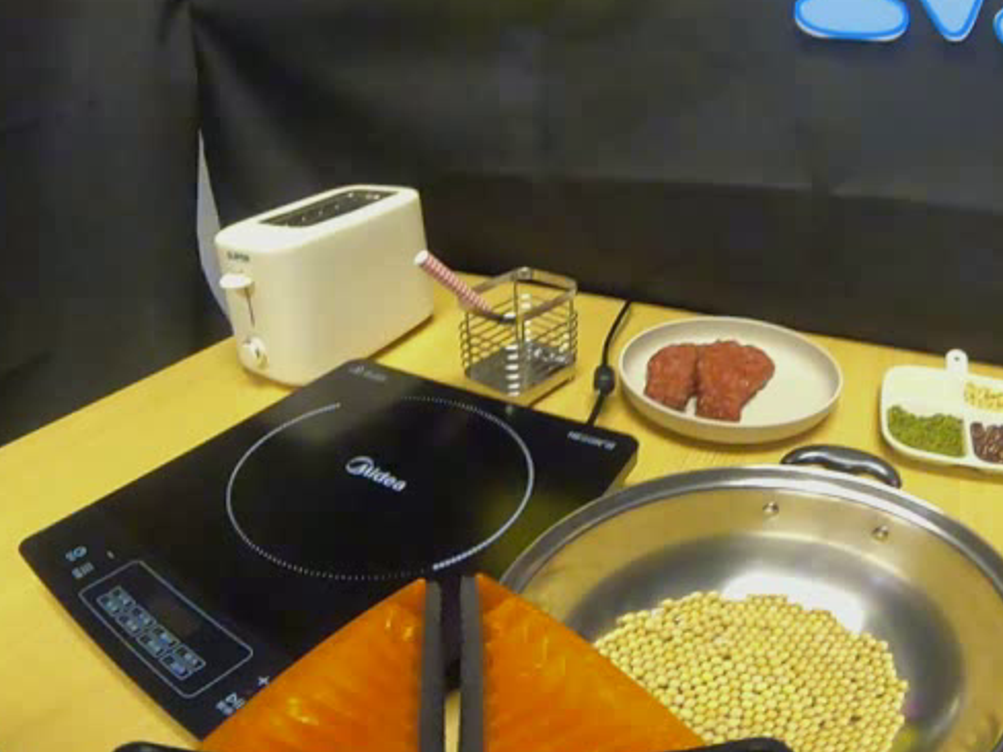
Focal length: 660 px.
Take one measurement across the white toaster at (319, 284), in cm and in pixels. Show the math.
Real size ≈ 21.2 cm
Endpoints: (228, 315), (421, 251)
Size in pixels = √((421 - 228)² + (315 - 251)²) = 203 px
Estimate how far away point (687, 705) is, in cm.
25.6
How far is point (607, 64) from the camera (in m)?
0.67
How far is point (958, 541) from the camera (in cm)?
26.7
